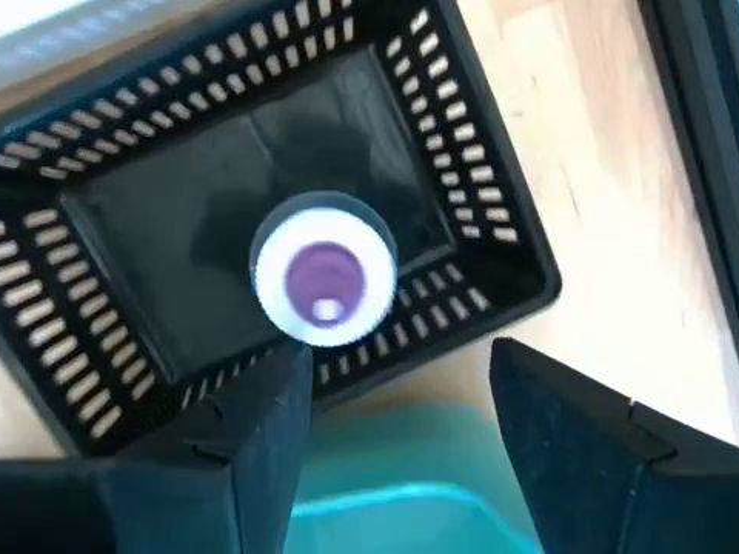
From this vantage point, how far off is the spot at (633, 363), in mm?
216 millimetres
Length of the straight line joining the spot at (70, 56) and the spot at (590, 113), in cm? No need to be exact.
19 centimetres
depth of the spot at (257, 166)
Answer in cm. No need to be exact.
18 centimetres
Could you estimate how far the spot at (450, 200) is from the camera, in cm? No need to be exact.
18 centimetres
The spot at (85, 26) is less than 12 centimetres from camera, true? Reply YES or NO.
NO
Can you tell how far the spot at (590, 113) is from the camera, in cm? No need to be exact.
19 centimetres
